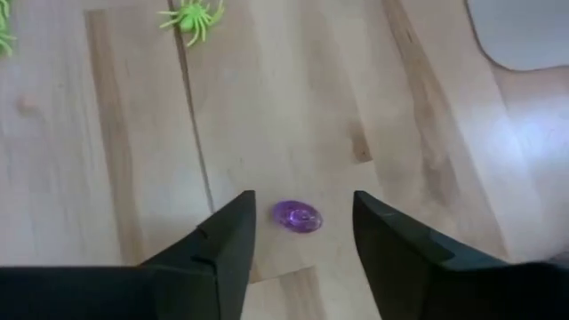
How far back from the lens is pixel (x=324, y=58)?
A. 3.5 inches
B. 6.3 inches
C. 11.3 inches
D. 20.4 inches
B
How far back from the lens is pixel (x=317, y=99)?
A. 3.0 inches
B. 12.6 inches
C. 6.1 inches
C
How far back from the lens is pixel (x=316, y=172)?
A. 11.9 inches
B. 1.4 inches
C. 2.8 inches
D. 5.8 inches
D
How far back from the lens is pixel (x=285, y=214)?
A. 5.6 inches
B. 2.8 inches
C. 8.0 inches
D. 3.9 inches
A
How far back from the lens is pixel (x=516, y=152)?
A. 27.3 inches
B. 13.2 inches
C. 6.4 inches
C
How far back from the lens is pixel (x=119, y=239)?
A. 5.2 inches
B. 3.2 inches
A
